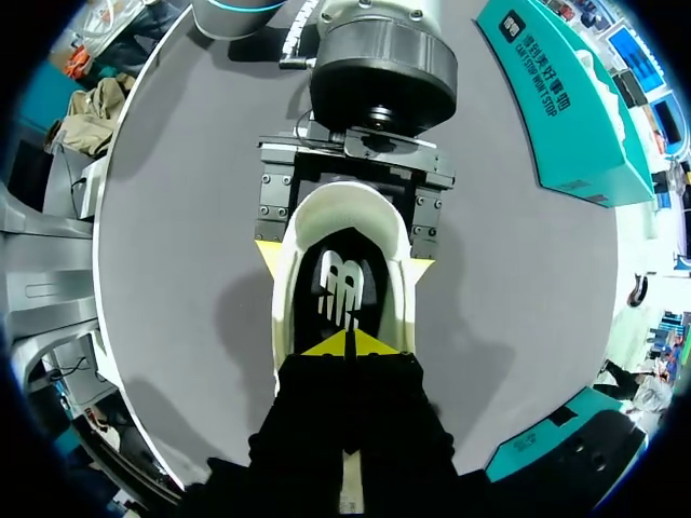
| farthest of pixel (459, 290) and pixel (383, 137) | Pixel (459, 290) |
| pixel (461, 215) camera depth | 20.5 cm |
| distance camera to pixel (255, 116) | 19.7 cm |
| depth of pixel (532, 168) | 21.3 cm |
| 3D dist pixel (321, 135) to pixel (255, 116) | 12.2 cm |
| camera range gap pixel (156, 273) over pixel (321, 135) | 5.2 cm |
